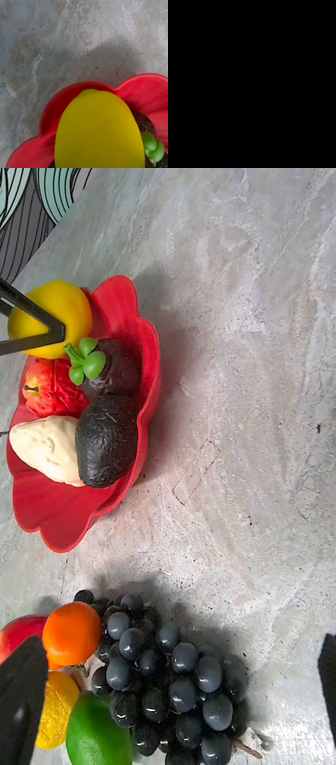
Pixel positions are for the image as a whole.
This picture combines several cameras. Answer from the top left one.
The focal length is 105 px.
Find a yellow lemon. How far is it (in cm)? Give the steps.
Position in the image: (98, 136)
Edge pixels: (56, 135), (140, 135)
Span in the image = 140 - 56 = 84 px
Actual span: about 5.6 cm
Distance = focal length * actual span / span in the image = 105 * 5.6 / 84 = 7.0 cm
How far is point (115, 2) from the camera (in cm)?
13.5
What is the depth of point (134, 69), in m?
0.156
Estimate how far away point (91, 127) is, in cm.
6.6
